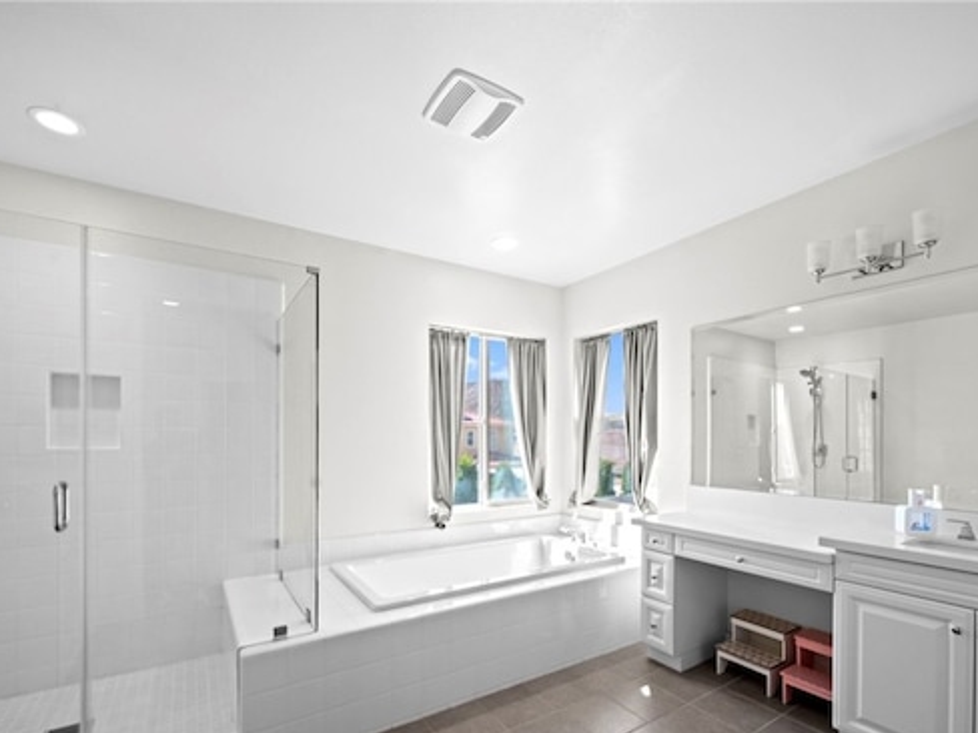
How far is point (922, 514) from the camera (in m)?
2.03
